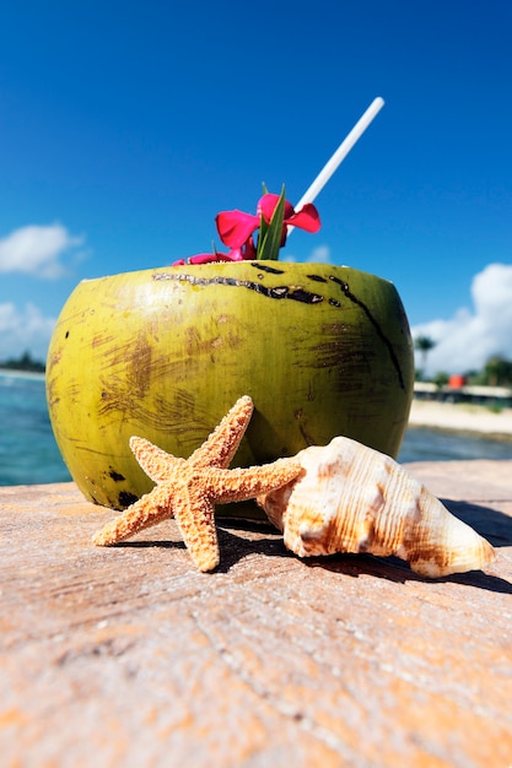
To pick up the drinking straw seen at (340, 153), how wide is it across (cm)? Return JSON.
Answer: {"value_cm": 0.6}
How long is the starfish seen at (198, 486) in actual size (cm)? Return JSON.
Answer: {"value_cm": 8.4}
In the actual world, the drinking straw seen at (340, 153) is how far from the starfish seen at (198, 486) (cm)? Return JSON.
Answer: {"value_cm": 21.9}
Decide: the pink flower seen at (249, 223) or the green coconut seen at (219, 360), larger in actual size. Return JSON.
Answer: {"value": "green coconut"}
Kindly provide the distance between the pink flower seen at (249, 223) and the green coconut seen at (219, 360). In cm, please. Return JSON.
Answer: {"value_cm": 8.9}
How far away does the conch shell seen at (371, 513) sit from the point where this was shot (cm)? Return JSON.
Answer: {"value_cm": 25.7}
